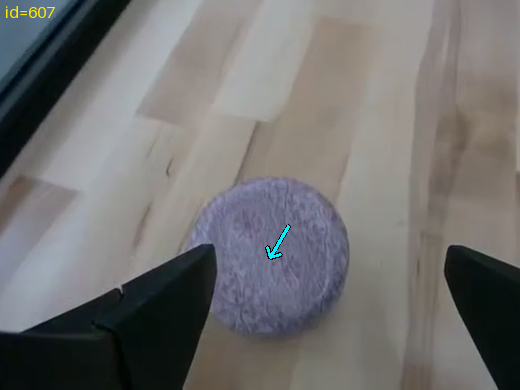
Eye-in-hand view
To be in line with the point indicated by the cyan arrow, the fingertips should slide 0.02 meters to the left.
